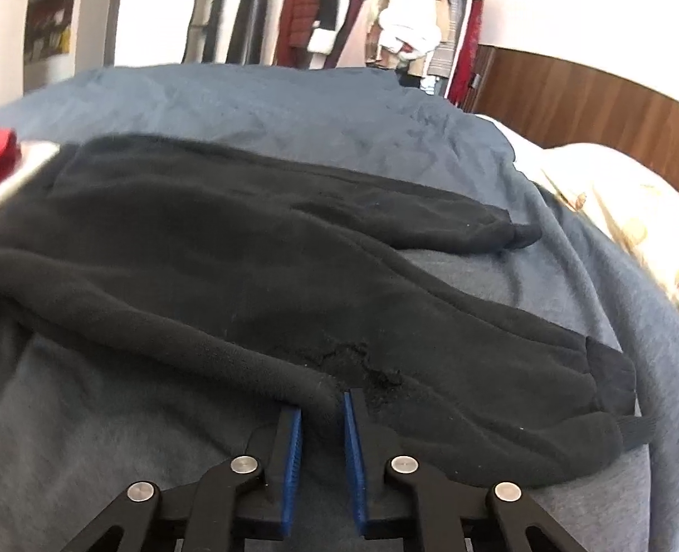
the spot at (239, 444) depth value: 10.8 cm
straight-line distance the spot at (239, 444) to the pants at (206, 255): 10.4 cm
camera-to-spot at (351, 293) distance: 17.6 cm
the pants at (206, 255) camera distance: 17.5 cm
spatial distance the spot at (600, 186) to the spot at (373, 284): 51.8 cm
